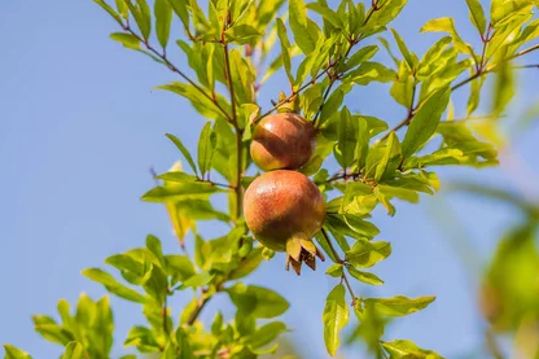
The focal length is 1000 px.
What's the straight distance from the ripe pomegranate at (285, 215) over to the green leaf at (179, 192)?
~0.159 metres
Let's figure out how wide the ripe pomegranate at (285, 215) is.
Close to 0.063 metres.
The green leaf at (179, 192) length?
My estimate is 0.068 metres.
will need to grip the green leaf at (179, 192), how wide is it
Probably around 0.016 metres.
